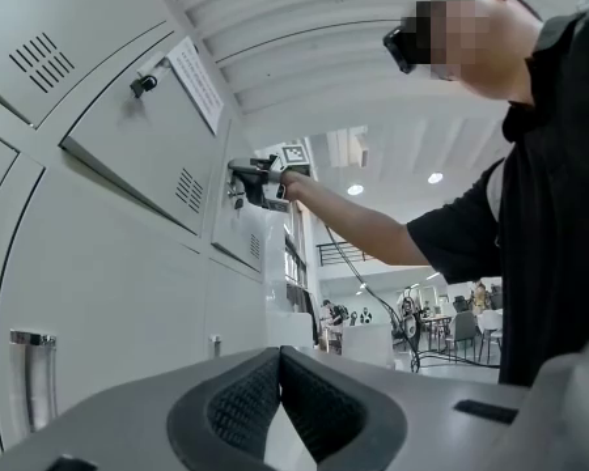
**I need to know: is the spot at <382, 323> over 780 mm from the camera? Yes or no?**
yes

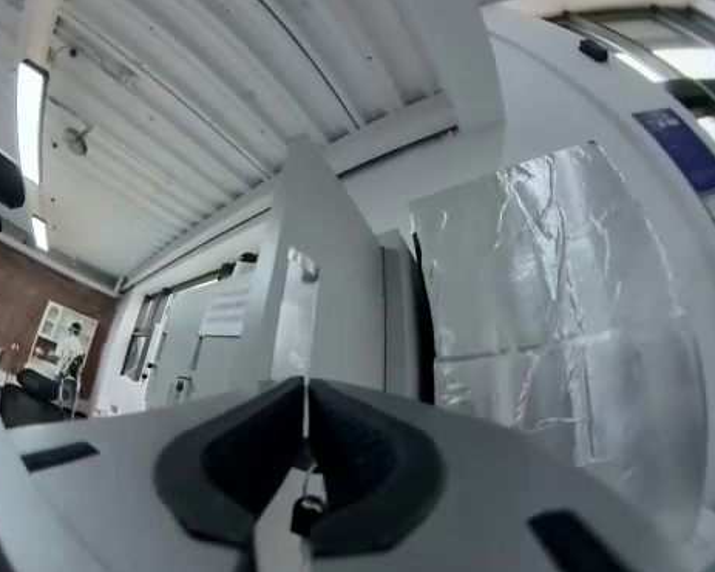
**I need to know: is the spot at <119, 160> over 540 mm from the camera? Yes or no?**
yes

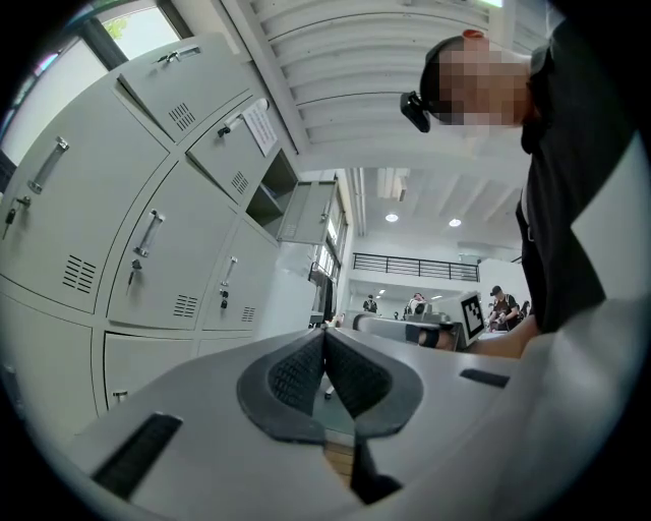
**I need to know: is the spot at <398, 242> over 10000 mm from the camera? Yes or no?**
no

